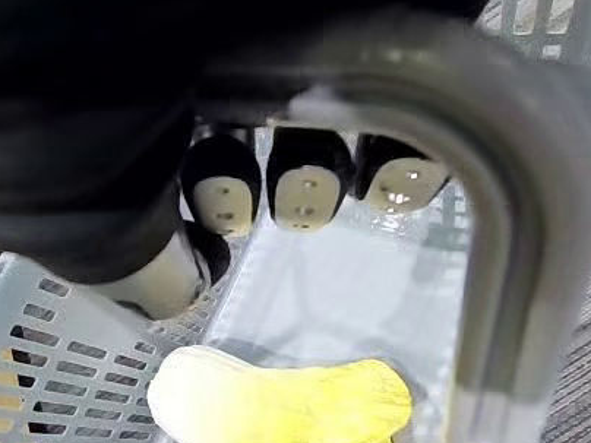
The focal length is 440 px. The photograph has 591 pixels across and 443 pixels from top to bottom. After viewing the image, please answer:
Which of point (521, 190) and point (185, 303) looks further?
point (185, 303)

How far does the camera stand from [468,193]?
0.203 ft

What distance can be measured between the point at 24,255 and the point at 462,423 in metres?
0.09

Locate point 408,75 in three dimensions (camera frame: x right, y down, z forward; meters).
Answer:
(0.013, -0.017, 0.056)

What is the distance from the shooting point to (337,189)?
0.332 feet

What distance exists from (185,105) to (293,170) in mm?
36

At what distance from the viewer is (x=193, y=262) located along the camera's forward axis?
10.1 cm

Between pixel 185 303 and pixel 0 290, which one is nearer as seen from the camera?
pixel 185 303

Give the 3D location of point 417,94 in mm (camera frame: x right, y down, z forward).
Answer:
(14, -15, 57)

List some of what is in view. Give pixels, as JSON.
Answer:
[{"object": "yellow vegetable", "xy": [288, 424]}]

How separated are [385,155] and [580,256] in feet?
0.14

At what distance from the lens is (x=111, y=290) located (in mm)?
86

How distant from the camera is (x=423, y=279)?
13.15 inches

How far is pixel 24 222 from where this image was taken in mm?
60

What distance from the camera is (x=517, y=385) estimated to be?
77 millimetres

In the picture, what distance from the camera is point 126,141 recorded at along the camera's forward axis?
5.8cm

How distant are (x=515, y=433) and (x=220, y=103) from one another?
0.08 metres

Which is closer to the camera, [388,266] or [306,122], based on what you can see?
[306,122]
